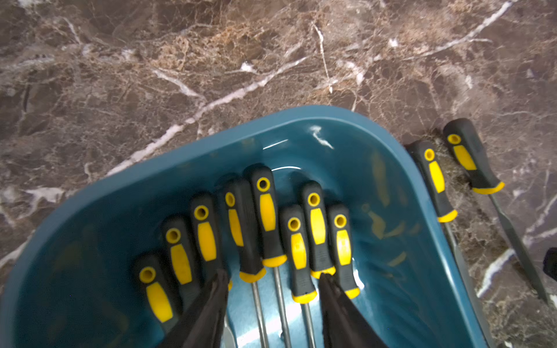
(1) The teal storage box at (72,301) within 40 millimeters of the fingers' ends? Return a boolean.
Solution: false
